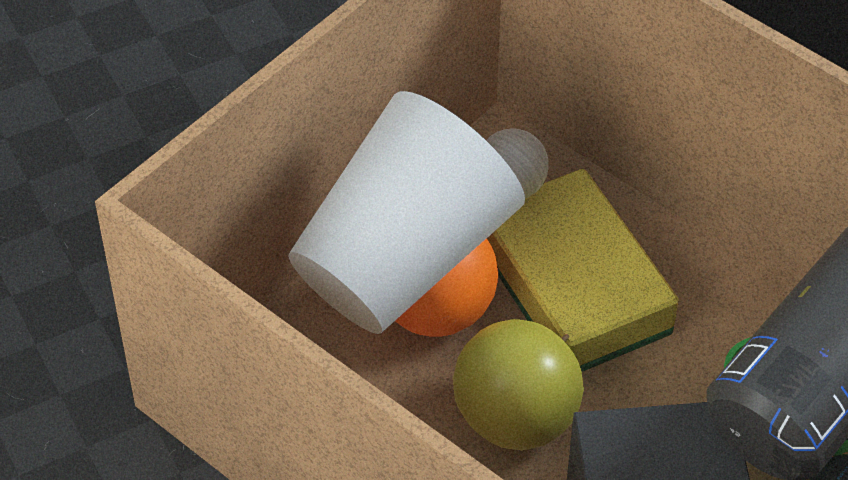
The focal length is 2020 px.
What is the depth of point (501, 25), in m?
1.155
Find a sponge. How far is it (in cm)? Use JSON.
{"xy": [582, 272], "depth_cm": 108.6}
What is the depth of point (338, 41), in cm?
102.3
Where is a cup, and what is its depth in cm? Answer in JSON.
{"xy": [404, 212], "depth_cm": 98.0}
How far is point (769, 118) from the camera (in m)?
1.044
